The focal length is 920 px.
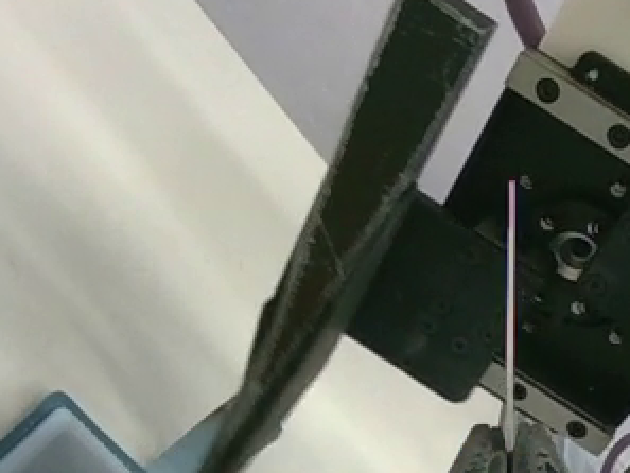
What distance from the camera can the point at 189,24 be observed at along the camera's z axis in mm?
563

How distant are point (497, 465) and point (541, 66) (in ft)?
0.391

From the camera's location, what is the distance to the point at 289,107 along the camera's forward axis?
2.219ft

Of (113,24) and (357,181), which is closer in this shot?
(357,181)

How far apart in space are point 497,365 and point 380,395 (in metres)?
0.255

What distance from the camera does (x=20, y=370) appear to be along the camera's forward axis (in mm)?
324

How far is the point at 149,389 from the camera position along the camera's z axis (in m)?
0.363

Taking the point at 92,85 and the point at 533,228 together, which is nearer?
the point at 533,228

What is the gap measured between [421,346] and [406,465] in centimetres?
23.9

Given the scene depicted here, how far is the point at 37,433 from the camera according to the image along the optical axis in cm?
29.6

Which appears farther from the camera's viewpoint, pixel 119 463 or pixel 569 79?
pixel 119 463

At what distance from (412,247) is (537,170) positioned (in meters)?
0.038

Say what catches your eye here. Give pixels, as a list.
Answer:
- credit card (512, 310)

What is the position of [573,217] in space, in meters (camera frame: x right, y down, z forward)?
(0.064, -0.005, 0.221)

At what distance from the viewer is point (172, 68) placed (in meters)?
0.519

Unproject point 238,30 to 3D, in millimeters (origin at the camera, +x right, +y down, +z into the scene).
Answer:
(-47, -137, 663)

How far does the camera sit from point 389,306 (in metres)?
0.247

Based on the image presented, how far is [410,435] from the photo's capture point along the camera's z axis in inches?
19.23
